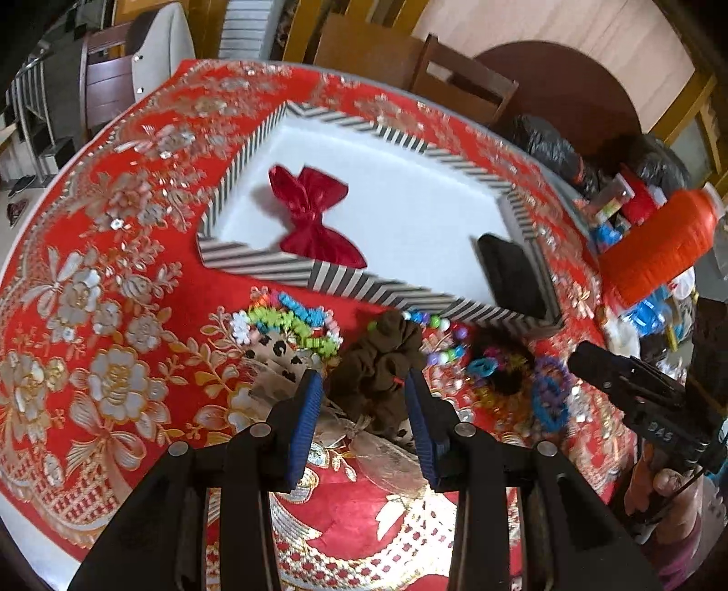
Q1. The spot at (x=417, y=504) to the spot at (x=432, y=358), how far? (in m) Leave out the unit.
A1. 0.11

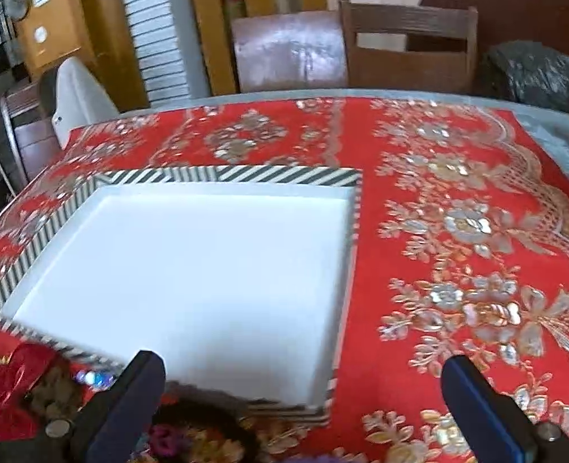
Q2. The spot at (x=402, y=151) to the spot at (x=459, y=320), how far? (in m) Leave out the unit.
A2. 0.25

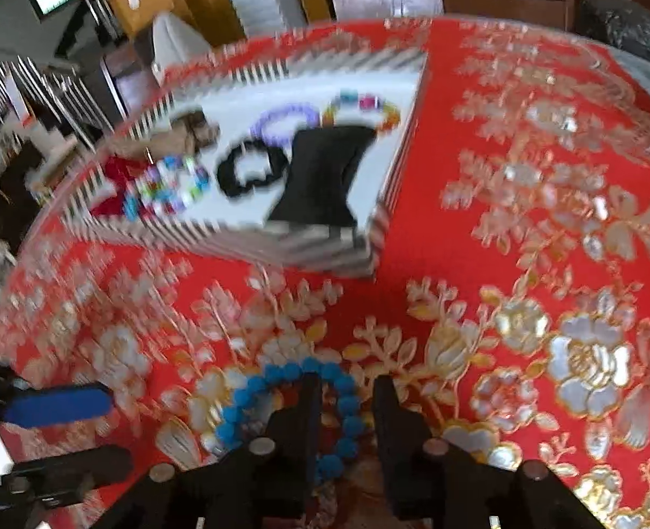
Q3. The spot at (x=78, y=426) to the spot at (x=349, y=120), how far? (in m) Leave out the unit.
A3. 0.31

